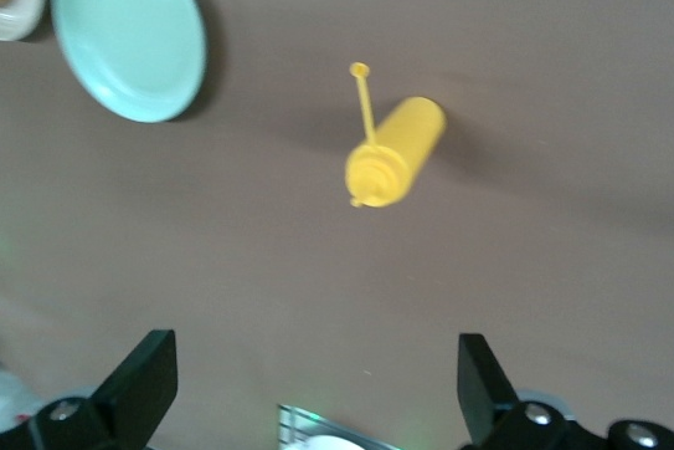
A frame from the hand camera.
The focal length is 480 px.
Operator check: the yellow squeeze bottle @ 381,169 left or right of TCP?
Looks like right.
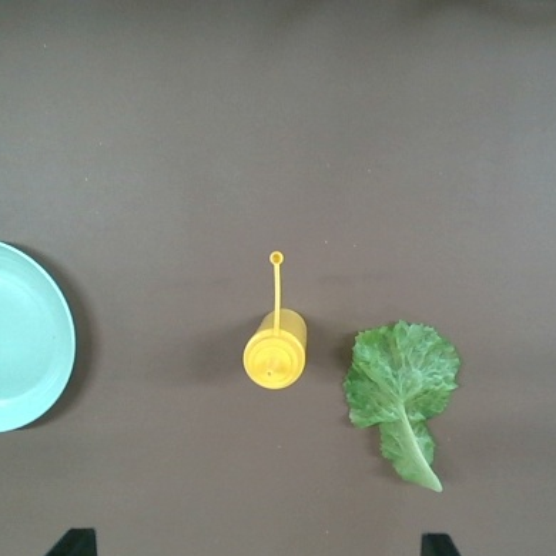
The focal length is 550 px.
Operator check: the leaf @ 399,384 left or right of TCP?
Looks like right.
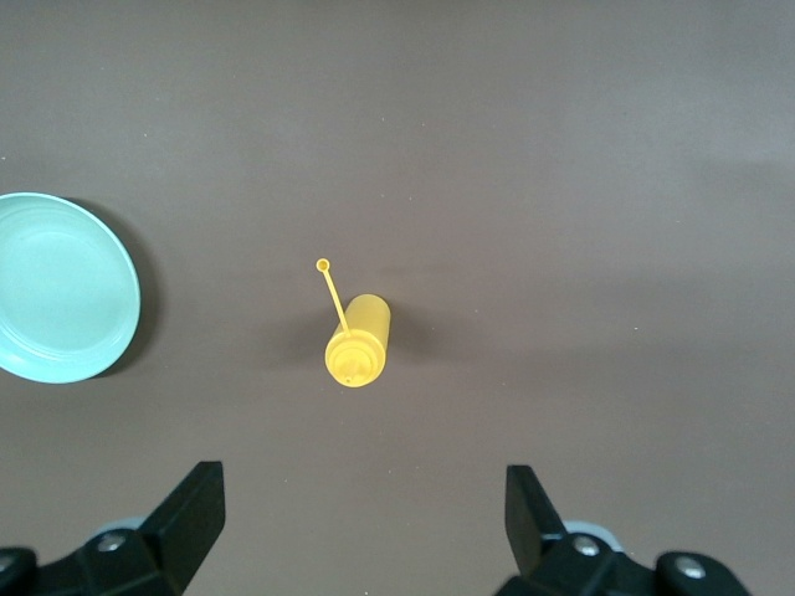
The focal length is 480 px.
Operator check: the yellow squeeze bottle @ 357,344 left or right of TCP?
Looks like left.
